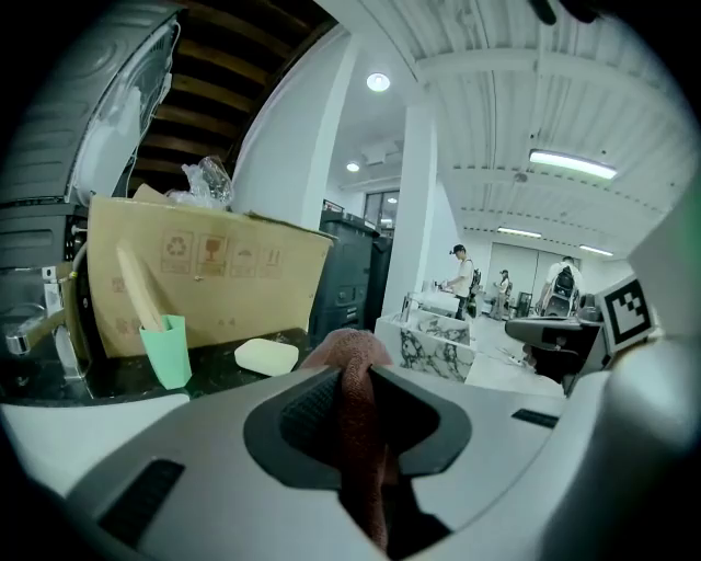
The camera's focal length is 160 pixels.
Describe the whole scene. A wide fisheye view looks over a grey and black gripper holding a reddish-brown, textured item. On the left, a cardboard box, a green cup-like holder and a pale flat item sit on a dark counter. On the right, a bright white room with ceiling lights stretches back to a few people standing.
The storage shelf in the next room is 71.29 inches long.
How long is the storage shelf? 71.29 inches
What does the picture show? A gripper holds a reddish-brown, cloth-like item near a dark counter with a cardboard box, in a large white room with people in the background.
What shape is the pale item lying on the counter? A rounded rectangle
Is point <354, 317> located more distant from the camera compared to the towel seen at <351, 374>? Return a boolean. true
